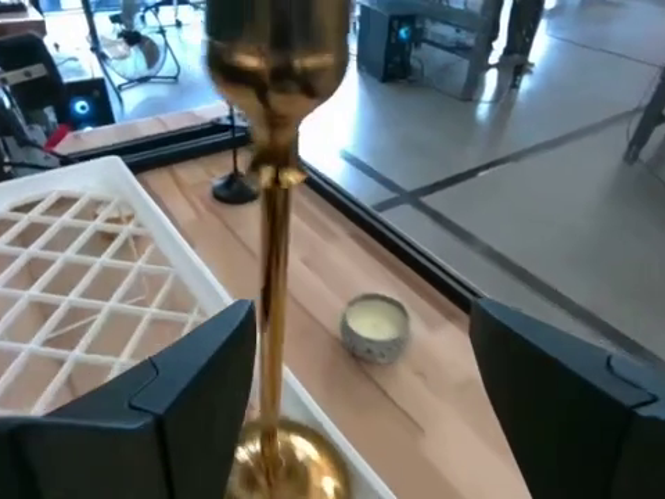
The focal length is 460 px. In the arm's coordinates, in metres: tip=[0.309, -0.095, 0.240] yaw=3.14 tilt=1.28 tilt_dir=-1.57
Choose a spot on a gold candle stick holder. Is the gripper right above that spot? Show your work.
Gold candle stick holder: pixel (276, 39)
Going straight down, the gripper lands: below the image
Offset right in the image: about -0.020 m
Offset up in the image: about 0.008 m
Image right, in the arm's axes = (cos(yaw), sin(yaw)) = (cos(3.14), sin(3.14)) = (-1.000, 0.002)
Image up, in the arm's axes = (-sin(yaw), cos(yaw)) = (-0.002, -1.000)
Move = offset right * image right + offset up * image up = -0.020 * (-1.000, 0.002) + 0.008 * (-0.002, -1.000) = (0.020, -0.008) m
Goal = tip + move = (0.309, -0.095) + (0.020, -0.008) = (0.329, -0.103) m
Length of the move = sqrt(0.020^2 + (-0.008)^2) = 0.022 m
Lined up (within 0.02 m)? 0.022 >= 0.02, so no
